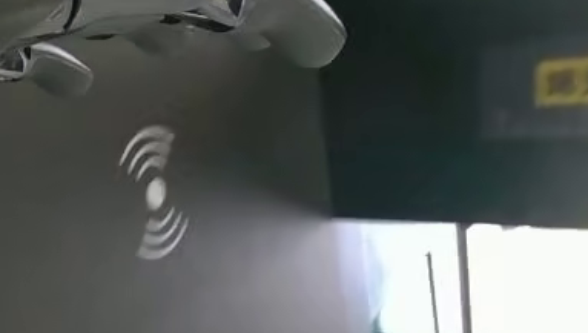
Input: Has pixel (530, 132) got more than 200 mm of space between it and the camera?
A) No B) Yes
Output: B
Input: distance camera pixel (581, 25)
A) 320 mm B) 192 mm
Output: A
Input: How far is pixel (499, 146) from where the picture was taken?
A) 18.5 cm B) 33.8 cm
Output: B
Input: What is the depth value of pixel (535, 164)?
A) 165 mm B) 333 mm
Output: B
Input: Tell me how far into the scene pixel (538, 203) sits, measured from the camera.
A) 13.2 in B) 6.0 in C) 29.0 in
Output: A
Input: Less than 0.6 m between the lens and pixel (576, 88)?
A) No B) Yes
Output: B
